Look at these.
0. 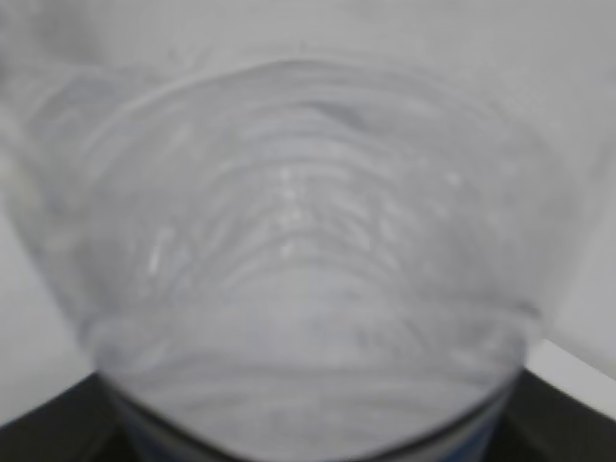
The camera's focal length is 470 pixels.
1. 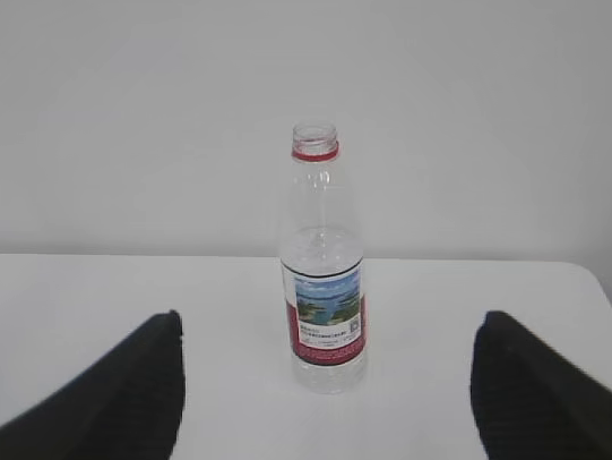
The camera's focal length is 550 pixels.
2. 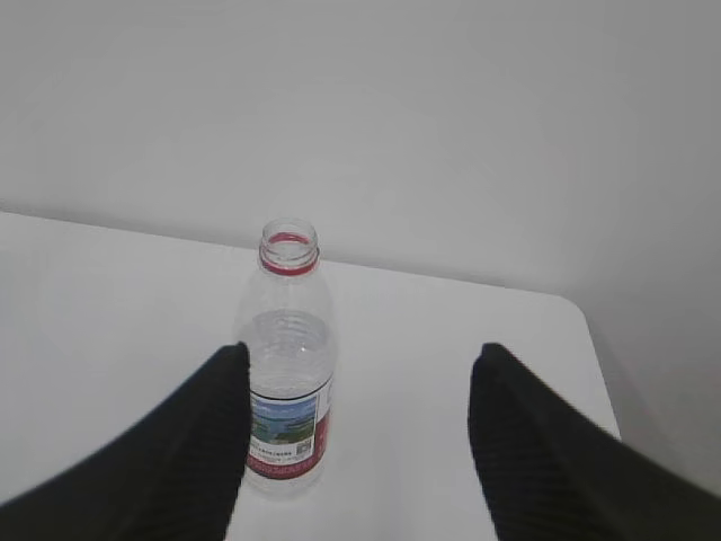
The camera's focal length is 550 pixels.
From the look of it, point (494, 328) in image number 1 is 106 mm from the camera.
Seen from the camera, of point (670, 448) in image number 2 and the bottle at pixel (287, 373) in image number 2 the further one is point (670, 448) in image number 2.
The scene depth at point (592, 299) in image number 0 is 394 mm.
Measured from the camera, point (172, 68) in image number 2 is 515 mm away.
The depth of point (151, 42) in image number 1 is 525 mm.
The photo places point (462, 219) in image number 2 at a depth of 577 mm.
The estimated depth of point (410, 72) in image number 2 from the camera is 488 mm.
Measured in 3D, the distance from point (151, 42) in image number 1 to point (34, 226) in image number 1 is 283 mm.
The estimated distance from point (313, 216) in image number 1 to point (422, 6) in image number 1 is 226 mm.
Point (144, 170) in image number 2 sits 590 mm from the camera.
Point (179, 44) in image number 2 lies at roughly 500 mm from the camera.
